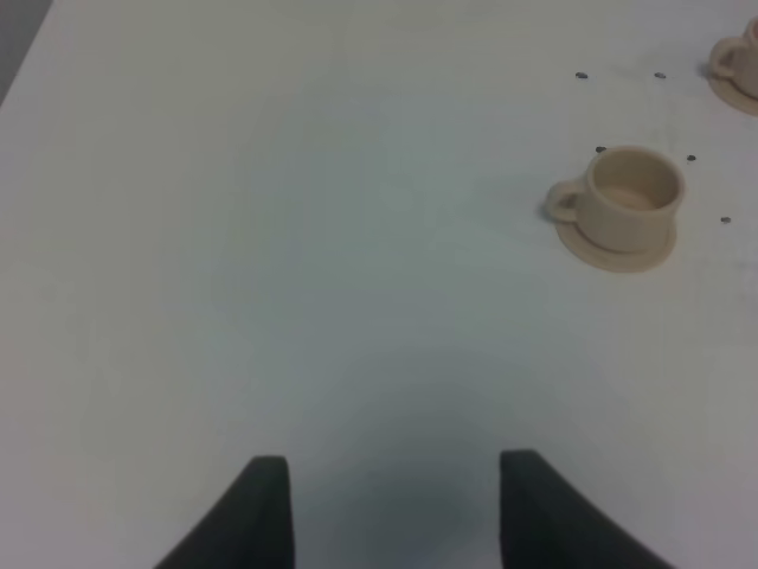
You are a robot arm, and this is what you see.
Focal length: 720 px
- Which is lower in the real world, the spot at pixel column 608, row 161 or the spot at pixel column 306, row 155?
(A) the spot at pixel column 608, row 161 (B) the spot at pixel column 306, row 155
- B
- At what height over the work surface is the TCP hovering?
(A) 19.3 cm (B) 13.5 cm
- A
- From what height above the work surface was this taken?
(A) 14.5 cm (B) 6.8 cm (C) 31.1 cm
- C
